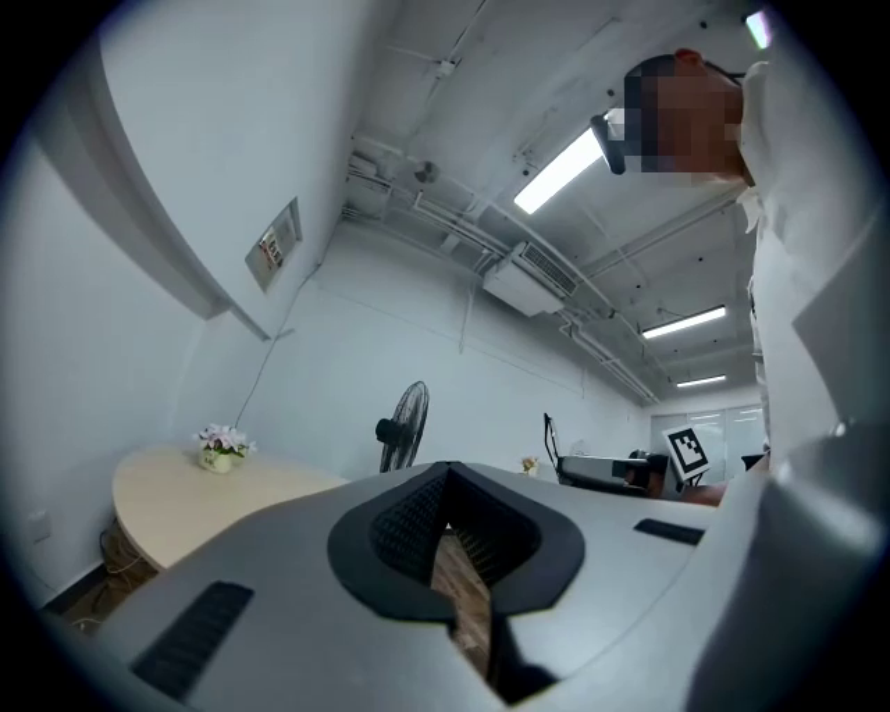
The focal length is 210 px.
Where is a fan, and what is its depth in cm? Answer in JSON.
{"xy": [401, 423], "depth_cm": 138.6}
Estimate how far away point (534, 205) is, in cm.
138.8
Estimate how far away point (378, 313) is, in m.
2.101
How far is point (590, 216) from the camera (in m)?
1.774
